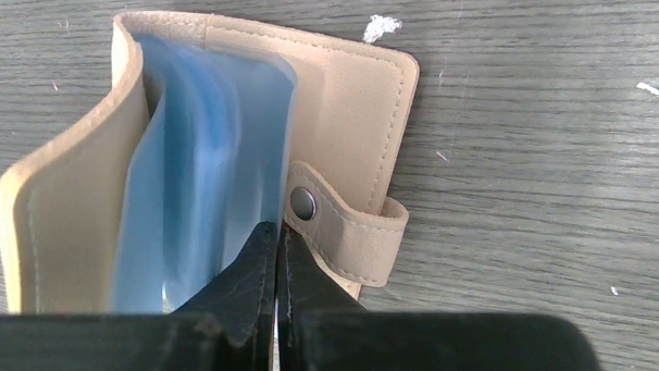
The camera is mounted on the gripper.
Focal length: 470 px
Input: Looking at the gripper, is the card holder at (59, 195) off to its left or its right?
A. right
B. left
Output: B.
